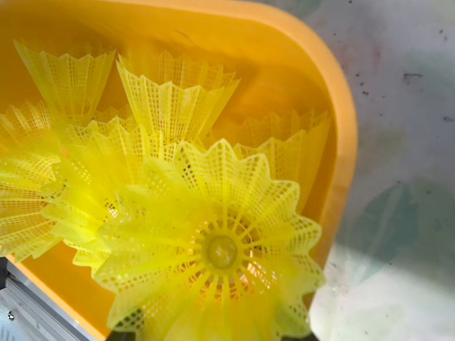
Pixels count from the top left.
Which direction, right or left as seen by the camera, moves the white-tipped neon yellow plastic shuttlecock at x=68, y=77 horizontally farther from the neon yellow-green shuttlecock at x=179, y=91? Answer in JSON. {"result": "left"}
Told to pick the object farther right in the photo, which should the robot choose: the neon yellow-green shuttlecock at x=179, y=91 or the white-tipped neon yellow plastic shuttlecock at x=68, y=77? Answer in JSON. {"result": "the neon yellow-green shuttlecock"}
